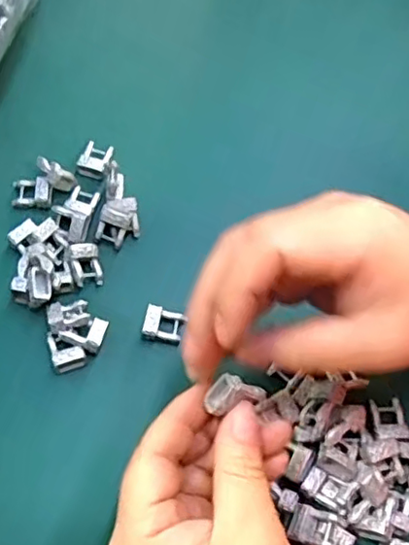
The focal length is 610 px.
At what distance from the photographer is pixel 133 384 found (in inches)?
12.27

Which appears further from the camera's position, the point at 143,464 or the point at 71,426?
the point at 71,426

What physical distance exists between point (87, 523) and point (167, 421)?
0.289 ft

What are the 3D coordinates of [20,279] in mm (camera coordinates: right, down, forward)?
(-95, 4, 307)

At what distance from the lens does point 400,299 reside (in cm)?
23.1

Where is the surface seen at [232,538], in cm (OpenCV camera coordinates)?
(1.0, 9.6, 21.4)

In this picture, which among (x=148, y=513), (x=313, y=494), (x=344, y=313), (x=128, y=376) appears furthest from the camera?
(x=128, y=376)

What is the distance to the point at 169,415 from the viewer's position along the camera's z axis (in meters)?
0.242

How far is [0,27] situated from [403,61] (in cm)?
26.3

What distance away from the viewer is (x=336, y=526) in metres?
0.279

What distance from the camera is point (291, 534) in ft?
0.911

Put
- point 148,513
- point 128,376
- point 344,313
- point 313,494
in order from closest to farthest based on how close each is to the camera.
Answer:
point 148,513
point 344,313
point 313,494
point 128,376

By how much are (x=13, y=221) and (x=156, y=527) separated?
0.646 feet

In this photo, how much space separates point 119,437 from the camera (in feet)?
1.000

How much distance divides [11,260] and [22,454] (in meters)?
0.105

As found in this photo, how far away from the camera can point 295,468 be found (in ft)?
0.940

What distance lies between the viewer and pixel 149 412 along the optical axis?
1.019 feet

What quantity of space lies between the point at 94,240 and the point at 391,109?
0.213 metres

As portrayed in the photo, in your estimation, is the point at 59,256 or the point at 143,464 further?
the point at 59,256

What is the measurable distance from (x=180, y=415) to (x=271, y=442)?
4.1cm

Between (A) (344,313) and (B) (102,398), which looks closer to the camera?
(A) (344,313)

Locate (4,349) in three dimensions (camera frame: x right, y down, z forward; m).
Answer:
(-0.105, 0.040, 0.311)

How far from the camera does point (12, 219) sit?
341mm
